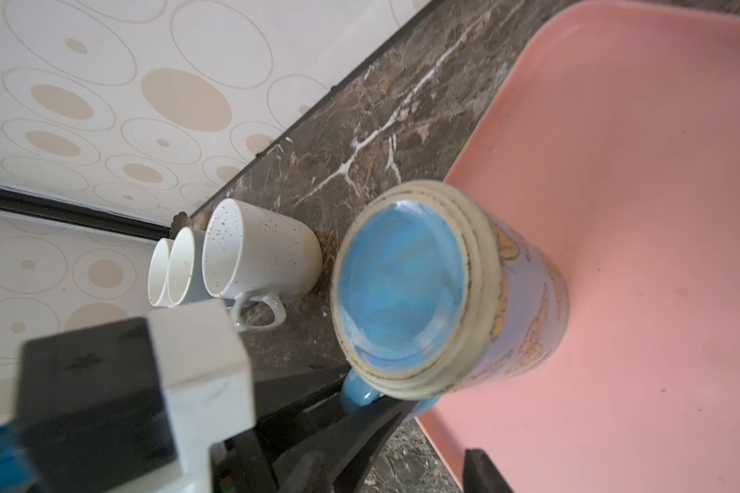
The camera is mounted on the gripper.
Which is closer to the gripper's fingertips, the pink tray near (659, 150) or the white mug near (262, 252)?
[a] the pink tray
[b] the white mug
[a]
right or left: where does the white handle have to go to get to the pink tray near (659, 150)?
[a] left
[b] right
[b]
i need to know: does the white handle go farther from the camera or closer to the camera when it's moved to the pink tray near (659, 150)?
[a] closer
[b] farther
[a]
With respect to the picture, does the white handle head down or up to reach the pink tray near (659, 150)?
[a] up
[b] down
[a]
